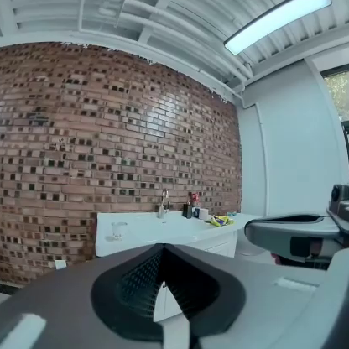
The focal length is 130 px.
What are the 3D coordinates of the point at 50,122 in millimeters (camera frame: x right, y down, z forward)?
(-923, -412, 672)

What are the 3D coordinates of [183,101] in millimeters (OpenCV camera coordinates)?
(112, -844, 1374)

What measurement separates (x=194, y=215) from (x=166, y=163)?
0.571 meters

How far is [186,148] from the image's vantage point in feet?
4.356

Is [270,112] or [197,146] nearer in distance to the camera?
[197,146]

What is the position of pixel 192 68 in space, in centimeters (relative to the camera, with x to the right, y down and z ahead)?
(25.3, -135.3, 136.3)

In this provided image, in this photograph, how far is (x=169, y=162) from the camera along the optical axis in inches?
47.23

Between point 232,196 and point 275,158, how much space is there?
796mm

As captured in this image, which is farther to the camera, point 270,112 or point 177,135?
point 270,112

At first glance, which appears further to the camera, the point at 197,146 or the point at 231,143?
the point at 231,143

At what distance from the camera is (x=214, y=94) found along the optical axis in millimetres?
1740

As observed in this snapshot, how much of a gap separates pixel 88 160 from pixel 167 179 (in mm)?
689

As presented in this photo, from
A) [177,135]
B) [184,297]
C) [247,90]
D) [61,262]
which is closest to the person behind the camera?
[184,297]

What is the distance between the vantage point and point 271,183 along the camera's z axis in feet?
4.939

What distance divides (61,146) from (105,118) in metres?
0.412

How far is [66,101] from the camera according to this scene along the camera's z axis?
2.427 feet

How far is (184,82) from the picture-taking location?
4.693ft

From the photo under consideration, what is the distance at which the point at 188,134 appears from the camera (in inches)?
53.50

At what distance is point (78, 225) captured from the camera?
2.416 feet

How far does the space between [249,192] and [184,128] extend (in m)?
1.343

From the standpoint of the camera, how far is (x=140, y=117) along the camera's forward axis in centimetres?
107.9

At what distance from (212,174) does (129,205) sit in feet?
3.336

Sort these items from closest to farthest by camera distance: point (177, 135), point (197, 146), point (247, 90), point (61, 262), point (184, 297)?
point (184, 297)
point (61, 262)
point (177, 135)
point (197, 146)
point (247, 90)
